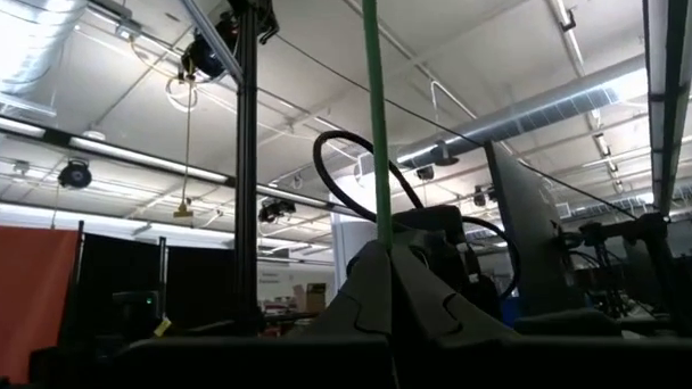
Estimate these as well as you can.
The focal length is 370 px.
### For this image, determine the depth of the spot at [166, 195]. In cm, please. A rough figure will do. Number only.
441

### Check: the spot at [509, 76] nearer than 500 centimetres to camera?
Yes

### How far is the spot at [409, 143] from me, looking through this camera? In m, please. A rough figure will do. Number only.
4.19

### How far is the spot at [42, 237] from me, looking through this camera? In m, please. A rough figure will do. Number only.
1.76

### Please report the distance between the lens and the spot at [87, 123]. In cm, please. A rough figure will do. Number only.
317

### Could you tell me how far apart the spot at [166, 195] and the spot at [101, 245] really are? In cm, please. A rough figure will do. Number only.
261

